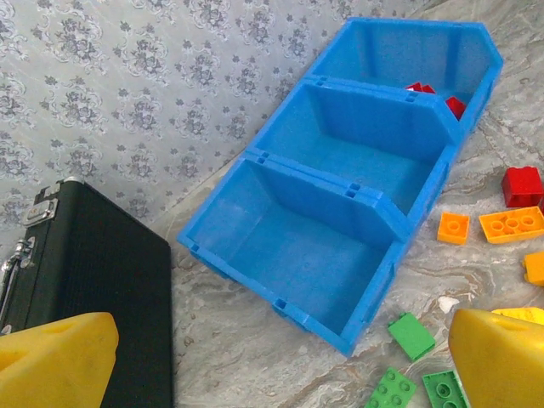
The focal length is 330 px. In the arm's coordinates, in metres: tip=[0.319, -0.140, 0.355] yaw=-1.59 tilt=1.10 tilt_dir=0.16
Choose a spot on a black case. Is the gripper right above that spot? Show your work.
Black case: at (85, 272)
Where the gripper would land: below the image
Gap right in the image ≈ -0.276 m
Gap up in the image ≈ 0.123 m
Image right, in the arm's axes = (cos(yaw), sin(yaw)) = (cos(-1.59), sin(-1.59)) = (-0.019, -1.000)
Image up, in the arm's axes = (-sin(yaw), cos(yaw)) = (1.000, -0.019)
Move = gap right * image right + gap up * image up = -0.276 * (-0.019, -1.000) + 0.123 * (1.000, -0.019) = (0.128, 0.274) m
New position = tip + move = (0.319, -0.140) + (0.128, 0.274) = (0.447, 0.134) m
Distance to move = sqrt(0.128^2 + 0.274^2) = 0.302 m
Lined up (within 0.02 m)? 0.302 >= 0.02, so no
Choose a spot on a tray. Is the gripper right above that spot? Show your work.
Tray: at (340, 191)
Where the gripper would land: below the image
Gap right in the image ≈ -0.004 m
Gap up in the image ≈ 0.208 m
Image right, in the arm's axes = (cos(yaw), sin(yaw)) = (cos(-1.59), sin(-1.59)) = (-0.019, -1.000)
Image up, in the arm's axes = (-sin(yaw), cos(yaw)) = (1.000, -0.019)
Move = gap right * image right + gap up * image up = -0.004 * (-0.019, -1.000) + 0.208 * (1.000, -0.019) = (0.208, 0.000) m
New position = tip + move = (0.319, -0.140) + (0.208, 0.000) = (0.527, -0.140) m
Distance to move = sqrt(0.208^2 + 0.000^2) = 0.208 m
Lined up (within 0.02 m)? 0.208 >= 0.02, so no
